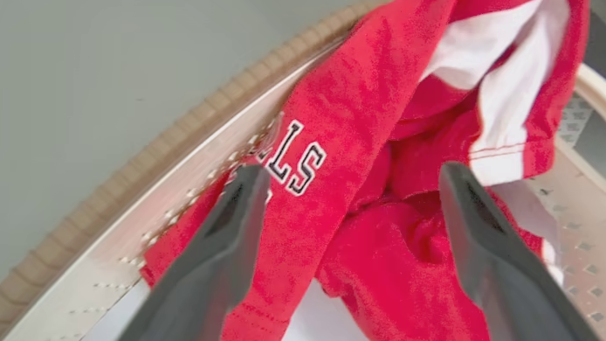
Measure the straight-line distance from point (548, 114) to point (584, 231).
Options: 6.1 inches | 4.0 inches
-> 4.0 inches
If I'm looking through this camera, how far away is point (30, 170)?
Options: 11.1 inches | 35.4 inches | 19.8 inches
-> 11.1 inches
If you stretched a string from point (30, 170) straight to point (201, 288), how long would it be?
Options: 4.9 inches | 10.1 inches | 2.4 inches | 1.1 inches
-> 10.1 inches
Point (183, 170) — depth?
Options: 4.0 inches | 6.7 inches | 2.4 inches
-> 6.7 inches
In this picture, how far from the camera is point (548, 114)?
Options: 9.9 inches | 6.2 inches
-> 6.2 inches
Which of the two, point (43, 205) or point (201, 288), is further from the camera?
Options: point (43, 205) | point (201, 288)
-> point (43, 205)
